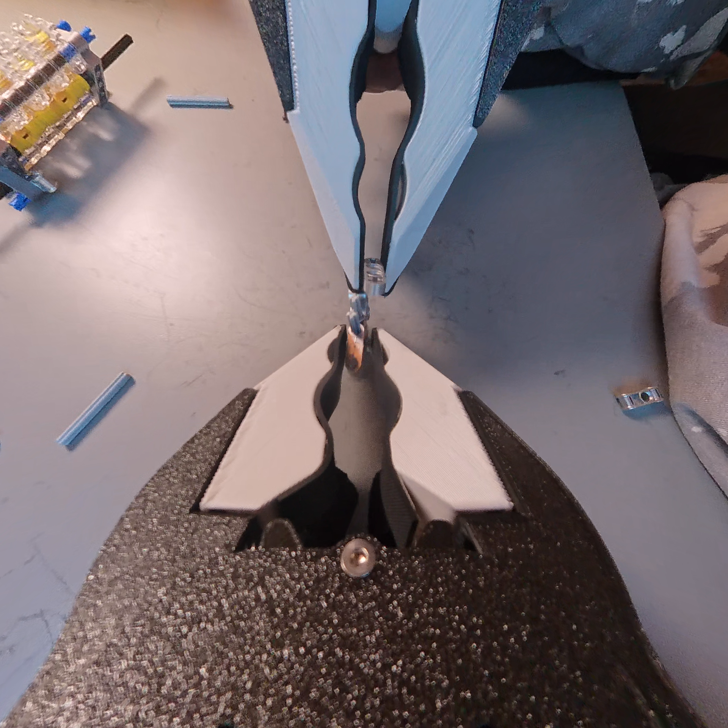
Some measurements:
Measured in 3D, the distance from the spot at pixel (42, 388) to the spot at pixel (550, 504) is 21.3 centimeters.
Checking the spot at pixel (312, 0) against the spot at pixel (6, 546), the farther from the camera turns out to be the spot at pixel (6, 546).
The spot at pixel (117, 375) appears at a camera distance of 15.2 centimeters.
Seen from the camera, the spot at pixel (550, 504) lies at a depth of 6.5 centimeters.
